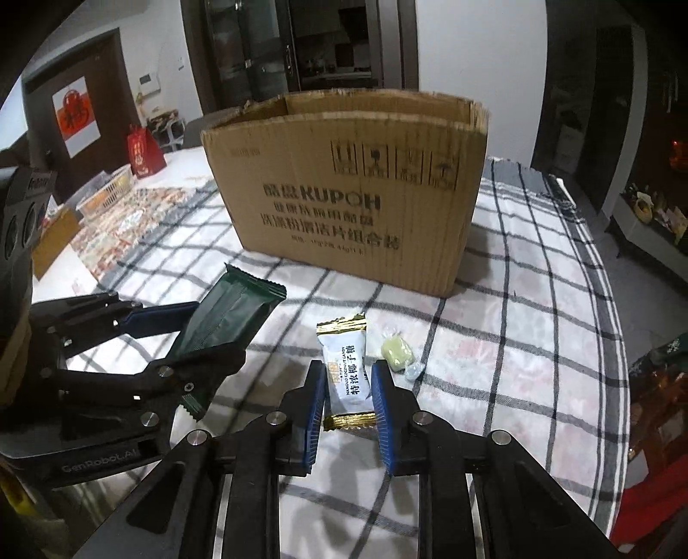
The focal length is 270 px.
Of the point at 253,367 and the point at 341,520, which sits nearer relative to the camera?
the point at 341,520

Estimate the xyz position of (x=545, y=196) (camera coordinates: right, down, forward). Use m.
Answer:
(0.345, -0.174, 0.343)

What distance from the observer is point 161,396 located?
0.080 metres

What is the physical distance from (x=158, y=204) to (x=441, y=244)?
0.590m

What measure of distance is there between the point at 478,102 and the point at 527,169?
0.788 metres

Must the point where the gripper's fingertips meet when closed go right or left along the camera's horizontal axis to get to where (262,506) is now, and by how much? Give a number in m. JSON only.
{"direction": "left", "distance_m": 0.021}

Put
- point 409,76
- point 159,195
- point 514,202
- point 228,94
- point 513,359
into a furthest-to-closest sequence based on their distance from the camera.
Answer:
1. point 228,94
2. point 409,76
3. point 159,195
4. point 514,202
5. point 513,359

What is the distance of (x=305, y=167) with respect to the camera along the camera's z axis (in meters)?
0.172

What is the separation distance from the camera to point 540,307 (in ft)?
0.679

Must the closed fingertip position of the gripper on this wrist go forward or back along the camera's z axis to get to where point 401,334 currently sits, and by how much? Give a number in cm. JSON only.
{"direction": "forward", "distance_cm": 7.8}

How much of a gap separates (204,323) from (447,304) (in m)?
0.191

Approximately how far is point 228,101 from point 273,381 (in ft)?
6.890

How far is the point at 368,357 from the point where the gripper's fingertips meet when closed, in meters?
0.070

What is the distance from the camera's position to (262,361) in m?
0.201

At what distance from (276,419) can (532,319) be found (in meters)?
0.229

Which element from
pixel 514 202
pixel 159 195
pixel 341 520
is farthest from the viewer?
pixel 159 195

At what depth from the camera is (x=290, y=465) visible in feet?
0.210

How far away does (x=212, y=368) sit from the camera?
0.110 metres

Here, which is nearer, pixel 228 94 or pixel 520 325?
pixel 520 325

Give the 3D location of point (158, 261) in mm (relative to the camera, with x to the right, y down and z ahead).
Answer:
(-272, -50, 308)

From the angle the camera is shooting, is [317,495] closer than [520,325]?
Yes

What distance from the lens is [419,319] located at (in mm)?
215

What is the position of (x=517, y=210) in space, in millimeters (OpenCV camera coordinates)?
(244, -123, 313)

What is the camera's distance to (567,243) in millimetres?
263

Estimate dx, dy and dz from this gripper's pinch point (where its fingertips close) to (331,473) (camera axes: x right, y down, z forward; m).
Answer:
(-0.011, 0.078, 0.015)

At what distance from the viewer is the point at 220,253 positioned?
0.978 ft

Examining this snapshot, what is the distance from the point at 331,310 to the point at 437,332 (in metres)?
0.091
